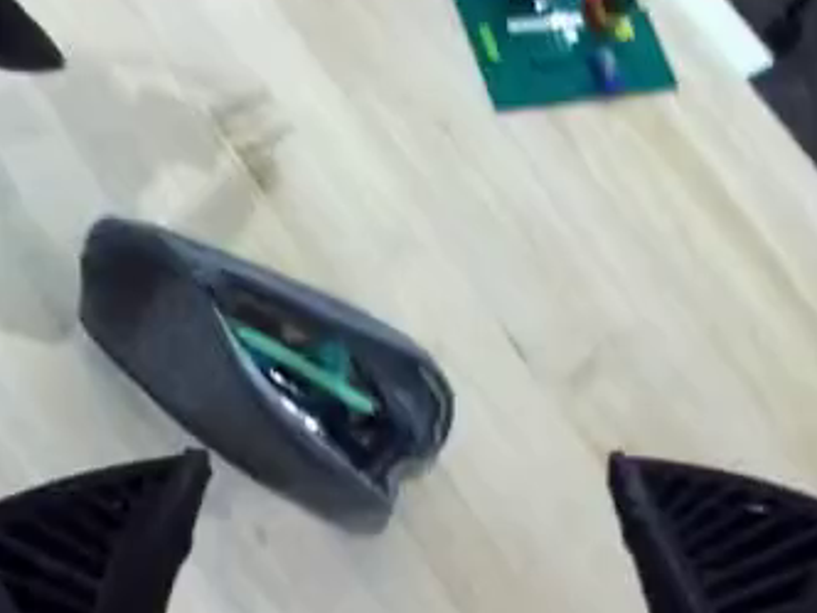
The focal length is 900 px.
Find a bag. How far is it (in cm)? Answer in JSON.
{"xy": [267, 395], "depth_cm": 46.3}
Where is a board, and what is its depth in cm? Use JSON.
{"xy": [559, 11], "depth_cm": 70.8}
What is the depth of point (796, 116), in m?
1.995
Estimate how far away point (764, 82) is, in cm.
200.9
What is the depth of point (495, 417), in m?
0.587
